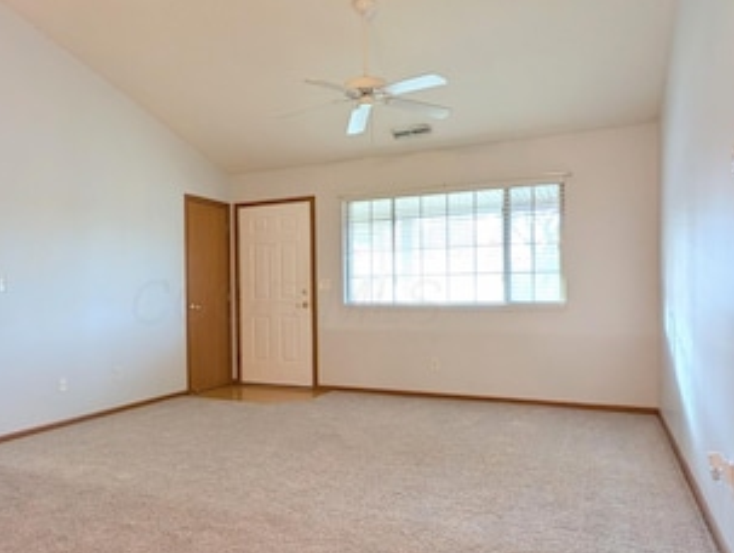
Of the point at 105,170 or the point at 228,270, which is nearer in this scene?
the point at 105,170

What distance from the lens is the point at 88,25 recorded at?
14.6ft

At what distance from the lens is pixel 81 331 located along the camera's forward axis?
473 centimetres

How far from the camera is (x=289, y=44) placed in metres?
4.58

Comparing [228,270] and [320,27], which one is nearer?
[320,27]

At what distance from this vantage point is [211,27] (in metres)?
4.47

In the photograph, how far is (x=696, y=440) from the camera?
10.4 feet

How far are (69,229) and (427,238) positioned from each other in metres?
3.26

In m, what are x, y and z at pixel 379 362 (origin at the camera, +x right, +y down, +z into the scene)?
(0.07, 0.88, 6.22)

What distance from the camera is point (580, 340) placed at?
18.2ft

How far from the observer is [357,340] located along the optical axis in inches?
248

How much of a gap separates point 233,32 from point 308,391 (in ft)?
11.5

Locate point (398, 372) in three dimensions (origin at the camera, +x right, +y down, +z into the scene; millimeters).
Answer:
(257, 960, 6144)

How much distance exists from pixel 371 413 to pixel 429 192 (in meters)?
2.17

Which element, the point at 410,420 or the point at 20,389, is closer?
the point at 20,389

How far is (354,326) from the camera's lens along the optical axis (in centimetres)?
633

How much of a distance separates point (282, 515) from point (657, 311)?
382 centimetres

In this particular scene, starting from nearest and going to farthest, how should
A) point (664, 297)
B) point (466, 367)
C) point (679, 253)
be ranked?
point (679, 253) → point (664, 297) → point (466, 367)

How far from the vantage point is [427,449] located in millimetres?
4058

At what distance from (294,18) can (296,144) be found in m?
1.80

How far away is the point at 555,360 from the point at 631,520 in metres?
2.80

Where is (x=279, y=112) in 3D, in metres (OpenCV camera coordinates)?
(-0.82, -1.44, 5.45)

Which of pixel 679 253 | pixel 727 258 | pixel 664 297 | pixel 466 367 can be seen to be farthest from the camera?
pixel 466 367
